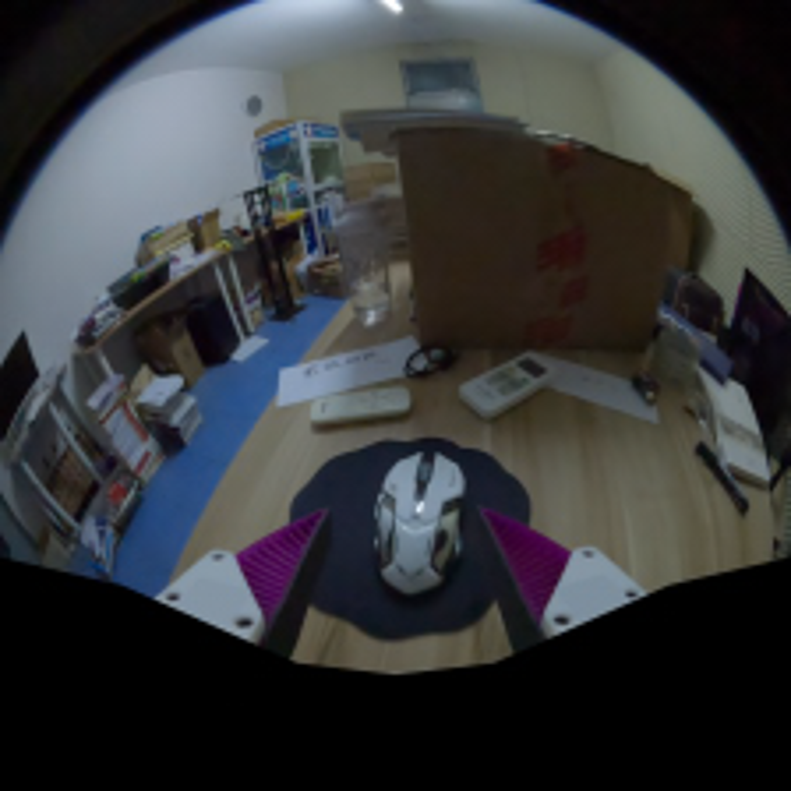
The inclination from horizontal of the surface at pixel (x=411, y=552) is 22°.
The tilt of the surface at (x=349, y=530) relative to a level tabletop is 0°.
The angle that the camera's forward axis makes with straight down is 49°.
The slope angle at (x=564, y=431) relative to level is 0°.
